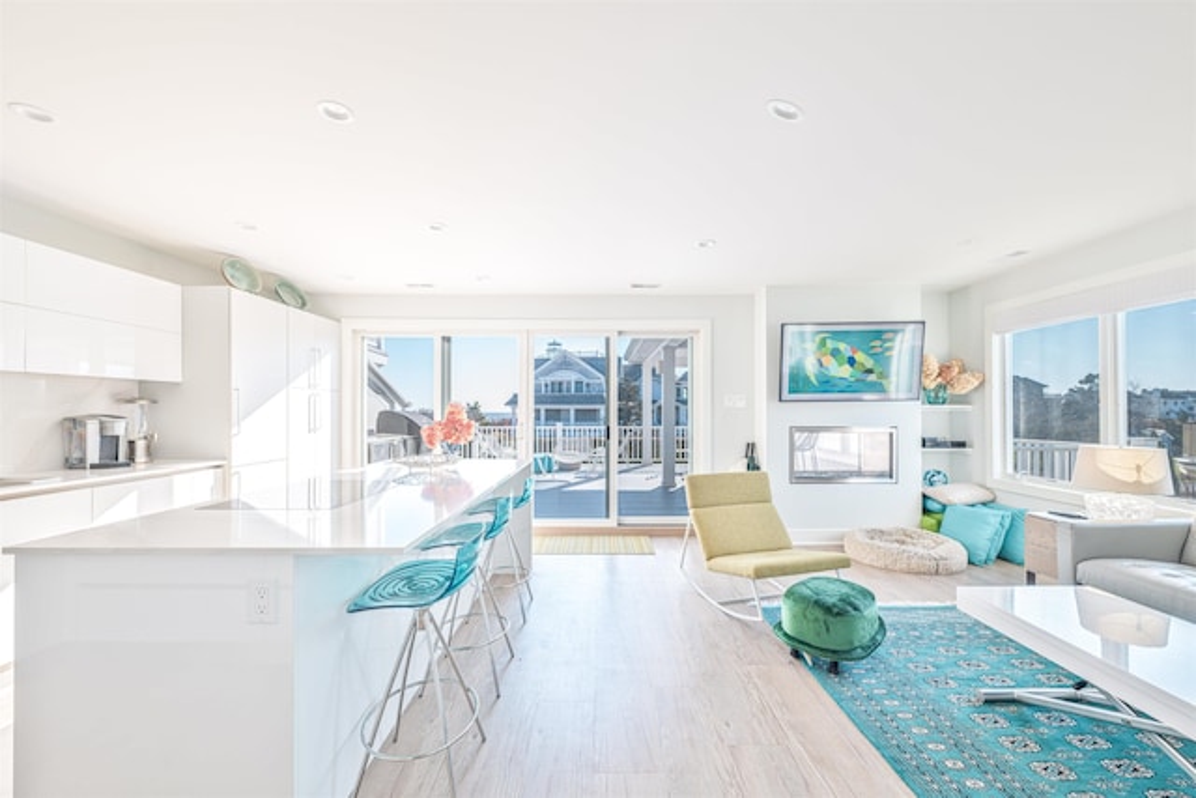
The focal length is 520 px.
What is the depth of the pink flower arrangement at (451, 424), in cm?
323.0
